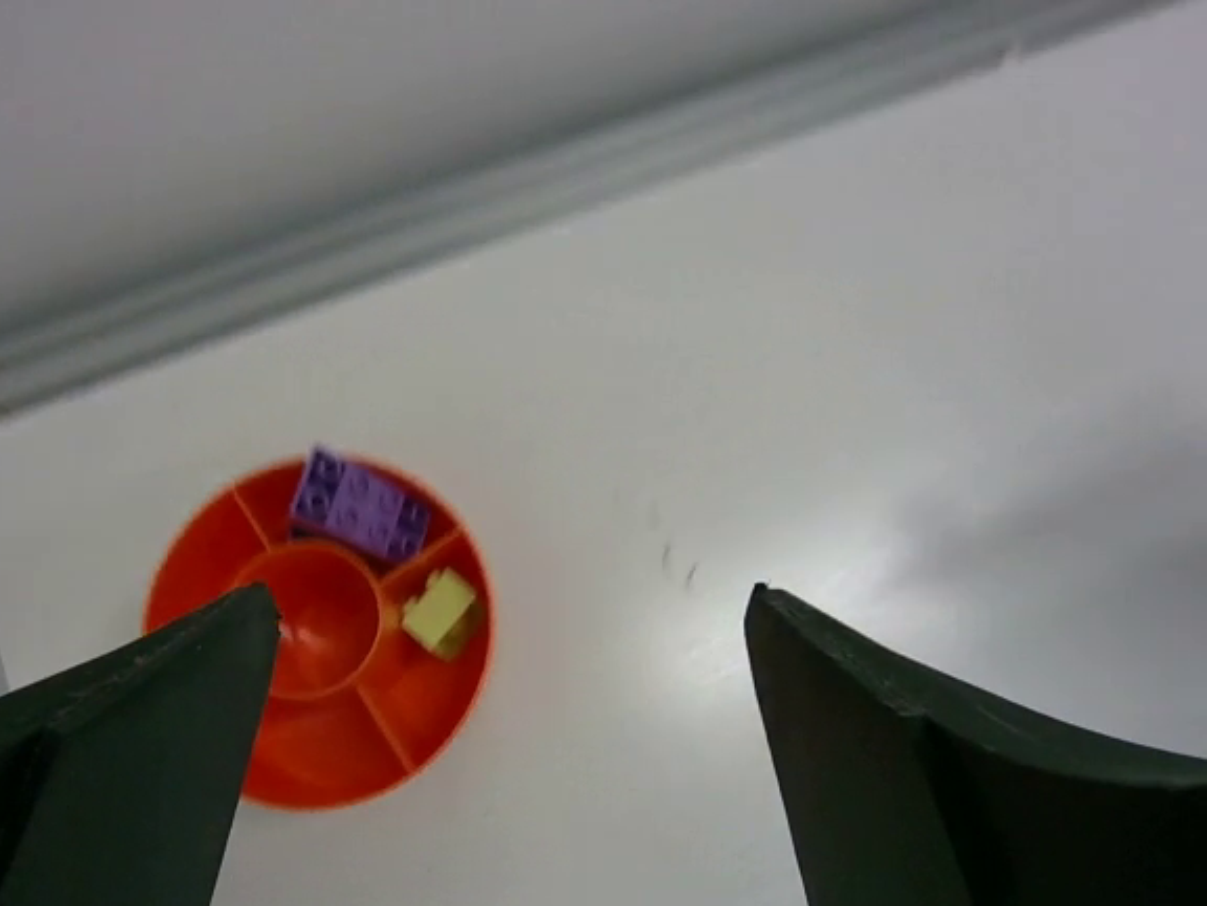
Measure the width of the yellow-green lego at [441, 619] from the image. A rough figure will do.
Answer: The real width of the yellow-green lego at [441, 619] is roughly 34mm.
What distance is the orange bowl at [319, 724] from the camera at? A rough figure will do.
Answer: The distance from the camera to the orange bowl at [319, 724] is 398mm.
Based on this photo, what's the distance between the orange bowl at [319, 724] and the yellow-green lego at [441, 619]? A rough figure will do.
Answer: distance from the orange bowl at [319, 724] to the yellow-green lego at [441, 619] is roughly 90mm
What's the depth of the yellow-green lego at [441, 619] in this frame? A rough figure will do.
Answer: Along the camera's viewing axis, the yellow-green lego at [441, 619] is 366mm out.
